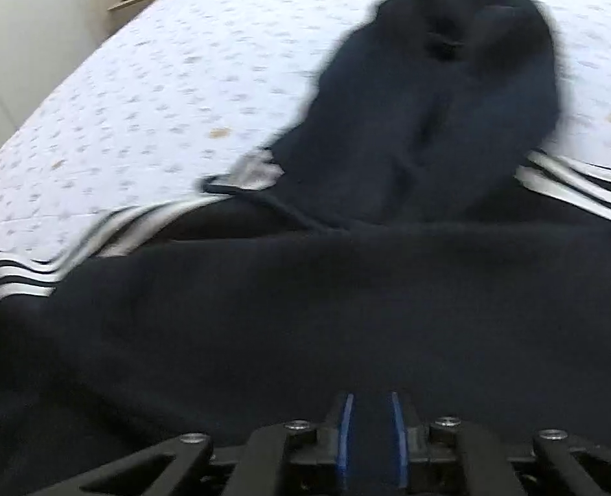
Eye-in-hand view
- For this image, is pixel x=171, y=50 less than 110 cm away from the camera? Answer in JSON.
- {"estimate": true}
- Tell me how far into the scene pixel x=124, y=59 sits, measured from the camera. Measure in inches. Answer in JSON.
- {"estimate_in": 24.9}
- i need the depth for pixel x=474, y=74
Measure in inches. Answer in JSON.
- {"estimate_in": 13.0}
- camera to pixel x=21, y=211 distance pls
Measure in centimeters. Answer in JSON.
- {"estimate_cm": 41.2}
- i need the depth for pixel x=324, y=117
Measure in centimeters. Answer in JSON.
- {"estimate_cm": 33.7}
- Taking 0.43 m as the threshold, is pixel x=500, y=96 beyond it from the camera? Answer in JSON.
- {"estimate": false}
